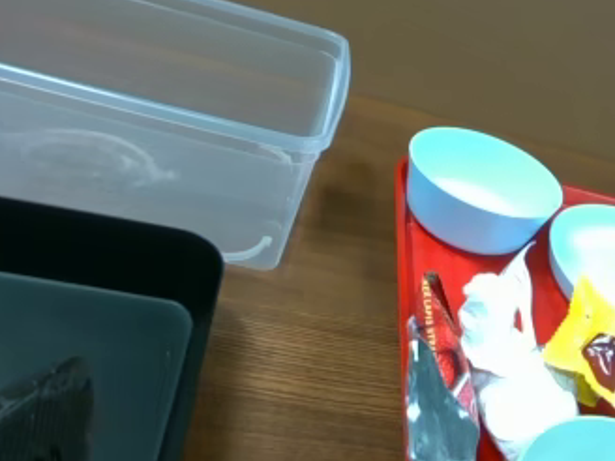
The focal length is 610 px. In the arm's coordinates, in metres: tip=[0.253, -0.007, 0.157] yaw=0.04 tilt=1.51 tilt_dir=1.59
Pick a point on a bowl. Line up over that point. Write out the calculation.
Bowl: at (512, 190)
Going straight down, the gripper lands: below the image
Offset right in the image ≈ 0.143 m
Offset up in the image ≈ 0.349 m
Image right, in the arm's axes = (cos(yaw), sin(yaw)) = (cos(0.04), sin(0.04)) = (0.999, 0.040)
Image up, in the arm's axes = (-sin(yaw), cos(yaw)) = (-0.040, 0.999)
Move = offset right * image right + offset up * image up = 0.143 * (0.999, 0.040) + 0.349 * (-0.040, 0.999) = (0.129, 0.354) m
New position = tip + move = (0.253, -0.007) + (0.129, 0.354) = (0.382, 0.347) m
Distance to move = sqrt(0.129^2 + 0.354^2) = 0.377 m
Lined up to begin with (within 0.02 m)? 0.377 >= 0.02, so no
